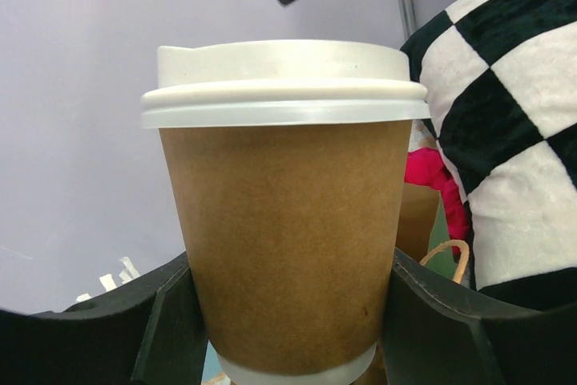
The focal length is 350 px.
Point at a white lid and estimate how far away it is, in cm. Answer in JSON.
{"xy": [273, 82], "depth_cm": 7.0}
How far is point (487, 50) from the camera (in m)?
0.501
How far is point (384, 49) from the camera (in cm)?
8.2
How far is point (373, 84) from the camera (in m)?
0.074
